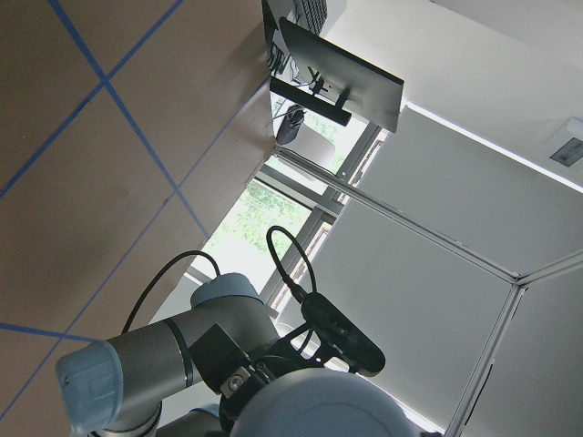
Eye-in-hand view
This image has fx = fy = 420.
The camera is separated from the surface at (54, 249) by 28.7 inches.
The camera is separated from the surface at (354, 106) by 49.4 inches.
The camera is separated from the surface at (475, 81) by 94.2 inches.
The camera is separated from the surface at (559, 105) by 88.0 inches.
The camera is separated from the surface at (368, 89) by 41.2 inches.
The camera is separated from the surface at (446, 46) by 91.0 inches.
